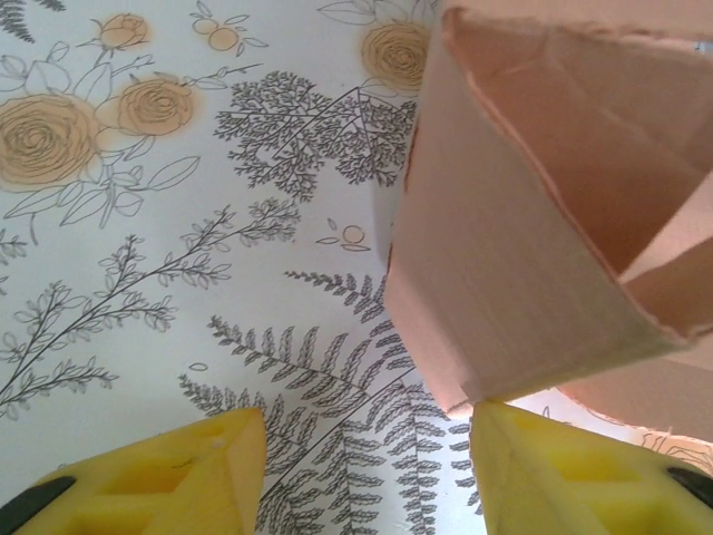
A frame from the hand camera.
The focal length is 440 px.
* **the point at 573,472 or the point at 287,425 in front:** the point at 573,472
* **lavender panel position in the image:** not in the image
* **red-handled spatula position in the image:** not in the image
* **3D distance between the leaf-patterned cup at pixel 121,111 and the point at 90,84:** leaf-patterned cup not found
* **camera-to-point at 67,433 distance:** 12.3 cm
